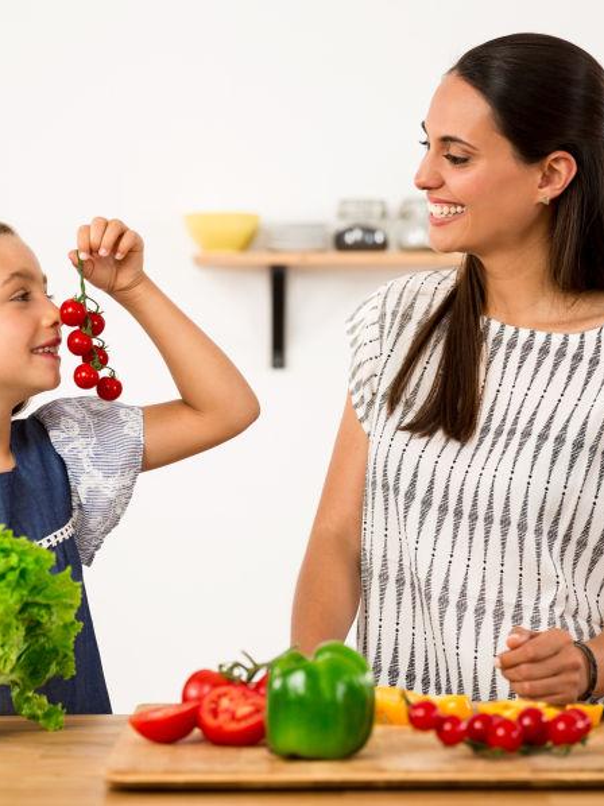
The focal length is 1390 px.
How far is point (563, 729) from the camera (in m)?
1.404
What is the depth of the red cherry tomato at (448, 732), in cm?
142.1
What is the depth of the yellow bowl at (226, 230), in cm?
400.4
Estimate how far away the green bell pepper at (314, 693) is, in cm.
137.8
